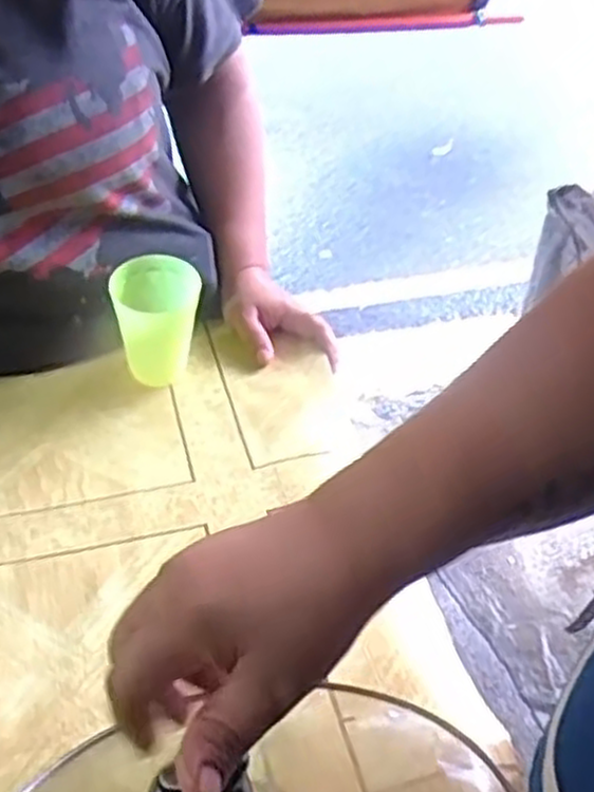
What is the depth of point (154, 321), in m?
0.67
